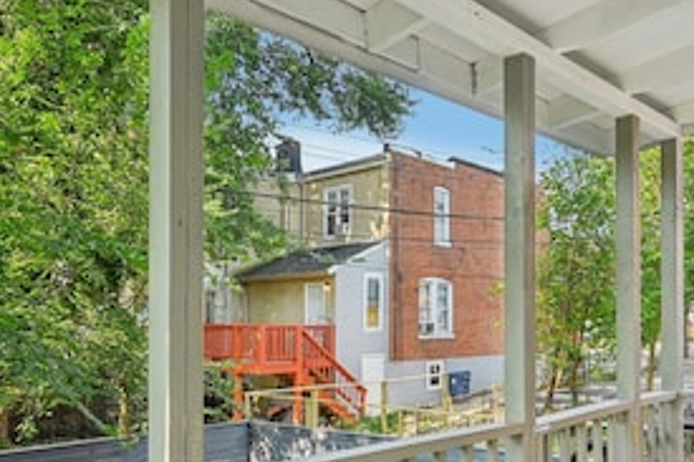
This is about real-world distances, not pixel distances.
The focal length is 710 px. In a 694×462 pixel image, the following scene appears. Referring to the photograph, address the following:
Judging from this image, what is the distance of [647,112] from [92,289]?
3030 millimetres

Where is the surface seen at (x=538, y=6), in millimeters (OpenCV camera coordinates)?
(561, -629, 2052)

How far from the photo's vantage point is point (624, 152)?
262cm

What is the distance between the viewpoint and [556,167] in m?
7.43

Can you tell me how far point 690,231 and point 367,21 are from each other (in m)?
6.69

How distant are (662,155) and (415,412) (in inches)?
168

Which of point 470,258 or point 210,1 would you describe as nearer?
point 210,1

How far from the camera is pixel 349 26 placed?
83.4 inches

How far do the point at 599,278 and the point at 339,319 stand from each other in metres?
3.18

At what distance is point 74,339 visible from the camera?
3838mm

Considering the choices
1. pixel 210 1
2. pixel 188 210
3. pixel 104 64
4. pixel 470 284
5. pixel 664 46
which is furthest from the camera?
pixel 470 284

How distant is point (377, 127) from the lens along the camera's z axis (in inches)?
242

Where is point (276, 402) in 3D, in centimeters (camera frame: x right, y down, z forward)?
(-58, 154, 626)

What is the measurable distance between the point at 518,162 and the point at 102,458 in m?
3.58

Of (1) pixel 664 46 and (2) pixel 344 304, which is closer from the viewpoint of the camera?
(1) pixel 664 46

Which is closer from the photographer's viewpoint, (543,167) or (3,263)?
(3,263)

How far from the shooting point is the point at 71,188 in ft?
13.6

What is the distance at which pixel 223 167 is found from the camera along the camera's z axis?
480 centimetres

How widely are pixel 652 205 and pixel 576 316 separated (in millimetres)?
1598

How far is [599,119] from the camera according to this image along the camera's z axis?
2.84m

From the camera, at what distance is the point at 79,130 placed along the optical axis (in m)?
4.22

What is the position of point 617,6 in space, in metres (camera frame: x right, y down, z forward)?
(0.79, -0.64, 2.03)

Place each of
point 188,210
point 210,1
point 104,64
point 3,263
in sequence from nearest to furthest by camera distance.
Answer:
point 188,210 < point 210,1 < point 3,263 < point 104,64
